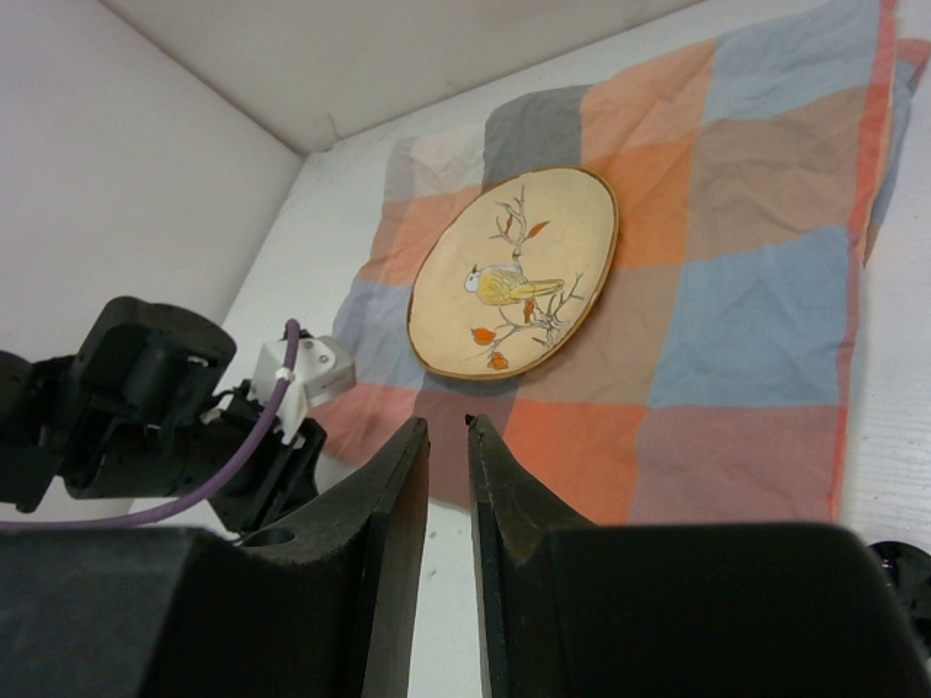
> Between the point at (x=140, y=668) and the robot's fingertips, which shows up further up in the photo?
the robot's fingertips
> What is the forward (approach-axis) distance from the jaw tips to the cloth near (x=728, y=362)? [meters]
roughly 0.115 metres
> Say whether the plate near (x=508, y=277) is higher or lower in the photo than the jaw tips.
higher
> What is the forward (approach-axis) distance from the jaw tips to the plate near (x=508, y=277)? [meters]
roughly 0.266 metres
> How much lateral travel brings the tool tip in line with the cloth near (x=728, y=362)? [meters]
right 0.148 metres
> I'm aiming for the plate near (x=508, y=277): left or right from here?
right
